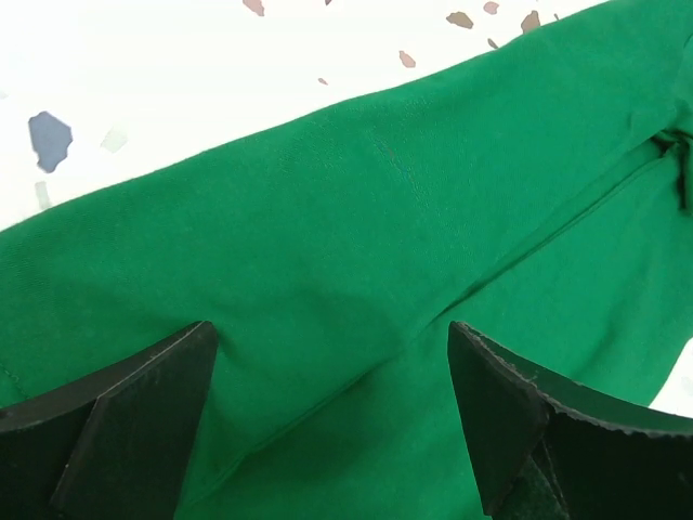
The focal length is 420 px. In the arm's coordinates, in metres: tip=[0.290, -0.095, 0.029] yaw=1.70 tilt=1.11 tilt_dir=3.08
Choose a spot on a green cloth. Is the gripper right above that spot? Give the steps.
Green cloth: pixel (499, 194)
Spot straight below the gripper: (315, 336)
Gap right in the picture ≈ 0.095 m
Gap up in the picture ≈ 0.073 m
Picture right, in the arm's axes = (cos(yaw), sin(yaw)) = (cos(1.70), sin(1.70)) = (-0.129, 0.992)
Picture up, in the arm's axes = (-sin(yaw), cos(yaw)) = (-0.992, -0.129)
Move = gap right * picture right + gap up * picture up = 0.095 * (-0.129, 0.992) + 0.073 * (-0.992, -0.129) = (-0.085, 0.085) m
New position = tip + move = (0.290, -0.095) + (-0.085, 0.085) = (0.205, -0.010) m
Length of the move = sqrt((-0.085)^2 + 0.085^2) = 0.120 m
Lined up (within 0.02 m)? 0.120 >= 0.02, so no
